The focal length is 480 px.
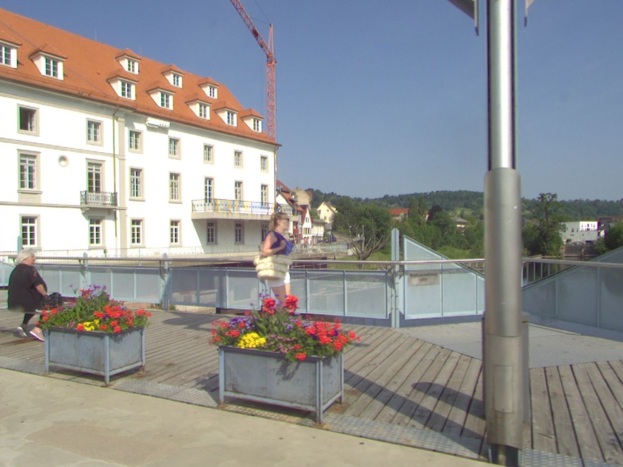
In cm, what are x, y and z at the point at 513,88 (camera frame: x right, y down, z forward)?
(120, -84, 309)

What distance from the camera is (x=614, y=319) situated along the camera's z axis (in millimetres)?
6939

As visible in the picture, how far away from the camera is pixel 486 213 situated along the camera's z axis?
10.4 feet

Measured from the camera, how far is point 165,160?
120 ft

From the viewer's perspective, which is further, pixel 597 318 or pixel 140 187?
pixel 140 187

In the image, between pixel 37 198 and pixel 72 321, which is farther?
pixel 37 198

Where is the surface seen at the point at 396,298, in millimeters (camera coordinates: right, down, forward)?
(1280, 966, 7589)

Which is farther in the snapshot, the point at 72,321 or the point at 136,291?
the point at 136,291

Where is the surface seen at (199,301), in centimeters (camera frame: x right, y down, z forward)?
(-214, 125, 899)

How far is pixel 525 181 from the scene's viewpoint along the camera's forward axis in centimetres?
312

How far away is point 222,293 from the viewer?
28.9 feet

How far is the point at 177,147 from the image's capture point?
125ft

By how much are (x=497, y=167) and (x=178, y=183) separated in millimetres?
37139

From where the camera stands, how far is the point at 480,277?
8.13 metres

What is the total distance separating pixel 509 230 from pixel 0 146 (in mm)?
30235

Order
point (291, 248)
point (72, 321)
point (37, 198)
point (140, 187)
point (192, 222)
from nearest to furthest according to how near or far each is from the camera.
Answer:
point (72, 321) → point (291, 248) → point (37, 198) → point (140, 187) → point (192, 222)

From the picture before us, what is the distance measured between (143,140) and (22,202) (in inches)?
413

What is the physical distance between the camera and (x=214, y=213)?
37364 millimetres

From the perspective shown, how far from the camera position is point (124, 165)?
108 ft

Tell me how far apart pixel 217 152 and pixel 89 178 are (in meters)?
13.0

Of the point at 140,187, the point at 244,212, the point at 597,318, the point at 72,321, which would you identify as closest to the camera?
the point at 72,321

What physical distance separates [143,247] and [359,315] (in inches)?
1182

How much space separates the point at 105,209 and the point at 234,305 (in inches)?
1040
